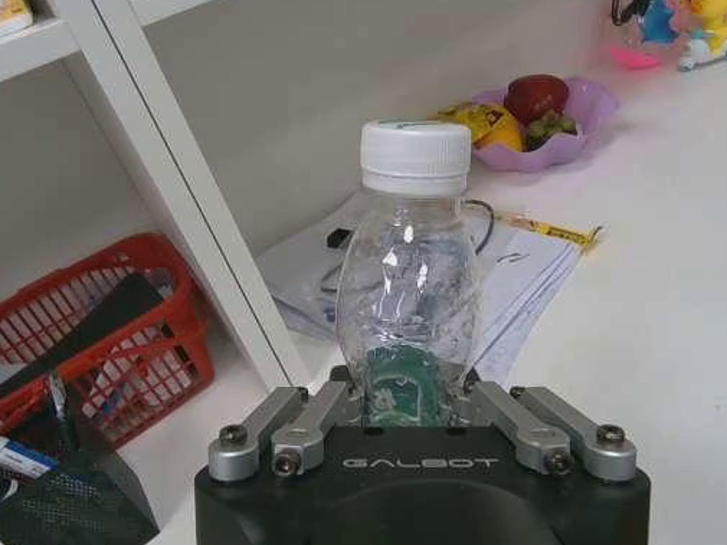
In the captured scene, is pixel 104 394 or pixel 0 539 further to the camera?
pixel 104 394

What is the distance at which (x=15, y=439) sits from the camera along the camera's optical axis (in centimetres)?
42.8

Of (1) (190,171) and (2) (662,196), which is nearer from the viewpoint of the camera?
(1) (190,171)

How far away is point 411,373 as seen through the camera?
6.56 inches

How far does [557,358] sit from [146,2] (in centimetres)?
40.2

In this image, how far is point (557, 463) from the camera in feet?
0.401

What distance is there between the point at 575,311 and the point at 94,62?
0.424 meters

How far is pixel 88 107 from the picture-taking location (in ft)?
1.806

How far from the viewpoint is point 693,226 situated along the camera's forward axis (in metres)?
0.550

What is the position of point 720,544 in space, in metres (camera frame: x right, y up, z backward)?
(0.210, -0.160, -0.333)

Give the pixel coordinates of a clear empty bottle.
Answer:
(406, 292)

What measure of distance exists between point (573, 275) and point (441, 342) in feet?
1.365

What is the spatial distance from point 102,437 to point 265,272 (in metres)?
0.253

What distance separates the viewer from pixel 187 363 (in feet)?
1.743

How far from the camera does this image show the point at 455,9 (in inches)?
29.06

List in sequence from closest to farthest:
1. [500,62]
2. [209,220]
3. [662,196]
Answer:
1. [209,220]
2. [662,196]
3. [500,62]

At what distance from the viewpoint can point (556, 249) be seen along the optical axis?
560 mm

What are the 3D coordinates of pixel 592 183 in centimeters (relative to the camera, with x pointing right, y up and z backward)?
(27.0, 10.6, -65.5)
